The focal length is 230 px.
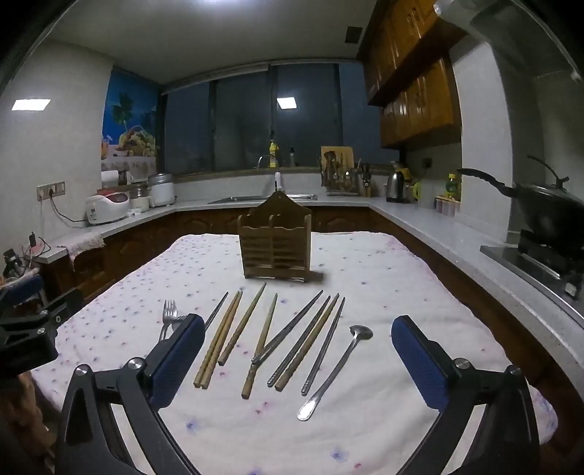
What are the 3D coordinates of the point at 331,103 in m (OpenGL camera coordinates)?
(0.358, 1.477, -1.894)

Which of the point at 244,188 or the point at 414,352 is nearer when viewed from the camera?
the point at 414,352

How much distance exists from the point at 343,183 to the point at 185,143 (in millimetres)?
1790

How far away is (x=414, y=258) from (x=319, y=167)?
1606mm

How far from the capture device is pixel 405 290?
414mm

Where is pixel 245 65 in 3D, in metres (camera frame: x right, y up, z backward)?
(-0.542, 1.957, -1.748)

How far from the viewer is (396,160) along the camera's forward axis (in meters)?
1.986

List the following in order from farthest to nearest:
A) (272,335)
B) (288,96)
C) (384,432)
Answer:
(288,96)
(272,335)
(384,432)

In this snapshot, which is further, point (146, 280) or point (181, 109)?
point (181, 109)

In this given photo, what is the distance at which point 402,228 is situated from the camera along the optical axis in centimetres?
85.4

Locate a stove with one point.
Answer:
(534,272)

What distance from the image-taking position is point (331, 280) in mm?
479

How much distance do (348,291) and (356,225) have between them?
45.44 inches

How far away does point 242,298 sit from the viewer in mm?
414

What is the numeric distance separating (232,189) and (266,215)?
170.4 cm

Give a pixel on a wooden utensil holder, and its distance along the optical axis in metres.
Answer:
(276, 243), 0.468 metres

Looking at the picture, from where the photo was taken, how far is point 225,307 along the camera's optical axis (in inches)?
15.07

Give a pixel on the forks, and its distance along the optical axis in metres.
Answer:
(169, 316), 0.337 metres

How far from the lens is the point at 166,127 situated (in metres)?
2.036

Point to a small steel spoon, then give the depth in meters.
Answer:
(338, 365), 0.249 meters

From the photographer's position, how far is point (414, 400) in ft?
0.584
